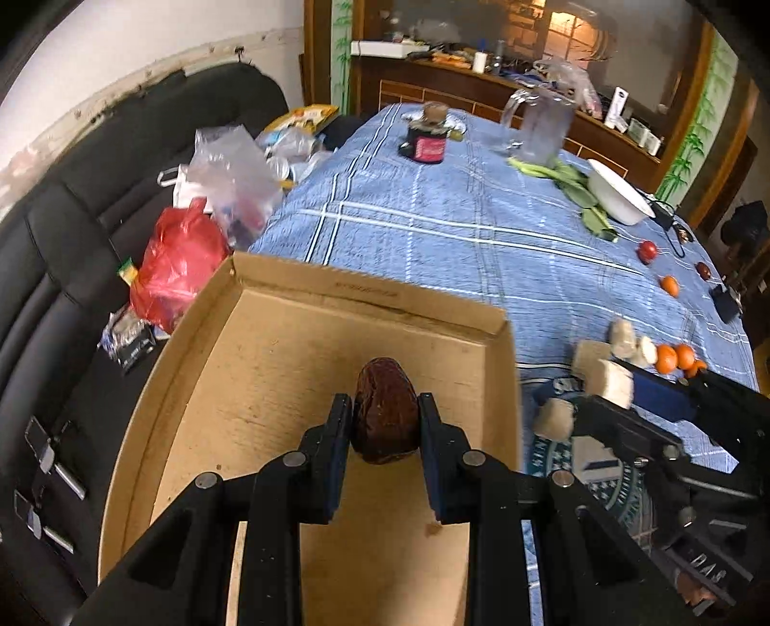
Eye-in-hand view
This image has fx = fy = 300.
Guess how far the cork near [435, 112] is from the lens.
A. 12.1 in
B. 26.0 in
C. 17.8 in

A. 12.1 in

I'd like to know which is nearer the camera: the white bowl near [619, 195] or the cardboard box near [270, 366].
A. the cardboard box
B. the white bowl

A. the cardboard box

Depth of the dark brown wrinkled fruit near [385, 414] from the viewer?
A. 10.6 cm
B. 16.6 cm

A. 10.6 cm

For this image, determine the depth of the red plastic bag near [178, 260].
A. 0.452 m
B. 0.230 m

A. 0.452 m

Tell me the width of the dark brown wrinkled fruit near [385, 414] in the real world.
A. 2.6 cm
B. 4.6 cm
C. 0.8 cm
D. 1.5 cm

A. 2.6 cm

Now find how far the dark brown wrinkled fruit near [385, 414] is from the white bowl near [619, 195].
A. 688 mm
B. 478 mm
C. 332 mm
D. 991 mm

B. 478 mm

